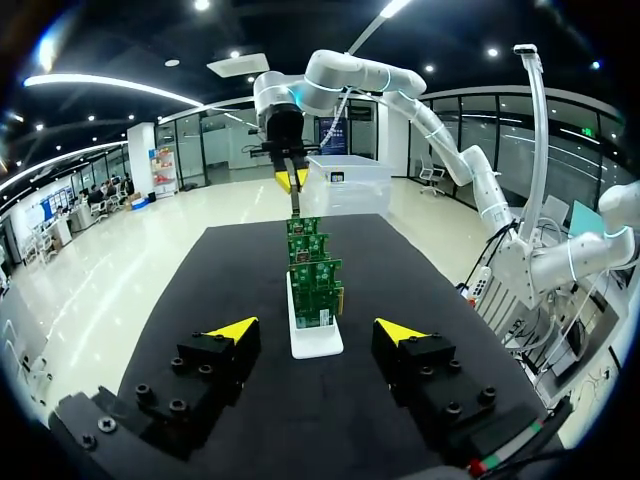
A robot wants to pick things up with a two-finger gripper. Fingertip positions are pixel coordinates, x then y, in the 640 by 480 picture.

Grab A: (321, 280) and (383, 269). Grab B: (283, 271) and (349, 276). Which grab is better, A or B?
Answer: B

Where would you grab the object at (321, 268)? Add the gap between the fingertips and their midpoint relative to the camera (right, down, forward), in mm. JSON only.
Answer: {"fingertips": [[285, 280], [345, 271]], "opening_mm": 78, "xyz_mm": [-7, 41, 264]}

